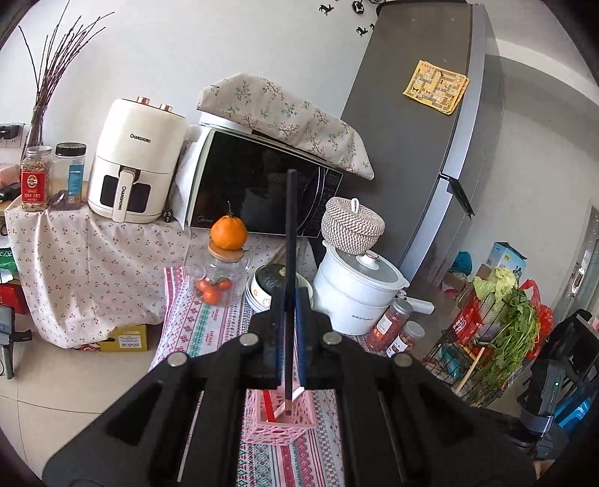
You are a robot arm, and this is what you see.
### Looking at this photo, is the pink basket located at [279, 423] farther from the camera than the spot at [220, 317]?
No.

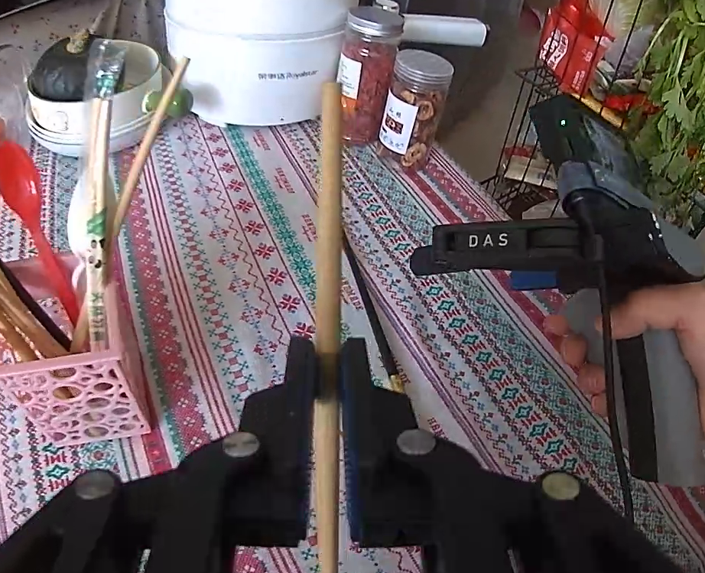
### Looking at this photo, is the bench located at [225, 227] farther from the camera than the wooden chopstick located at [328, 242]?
Yes.

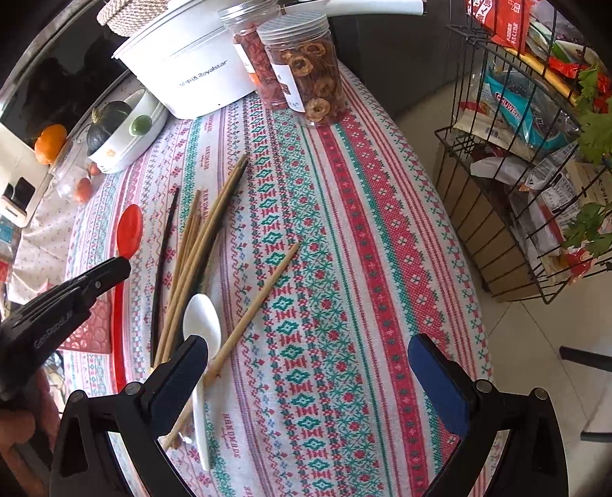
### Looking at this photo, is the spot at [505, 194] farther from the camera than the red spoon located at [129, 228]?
Yes.

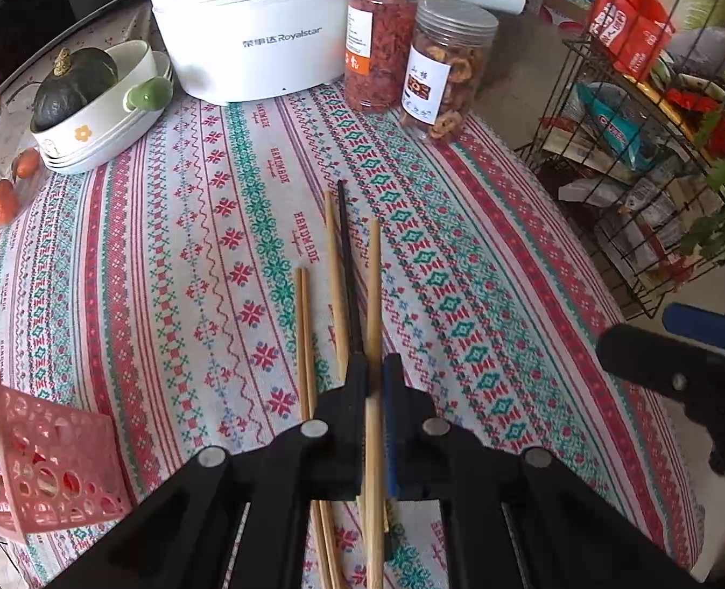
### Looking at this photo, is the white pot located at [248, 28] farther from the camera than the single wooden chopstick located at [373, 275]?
Yes.

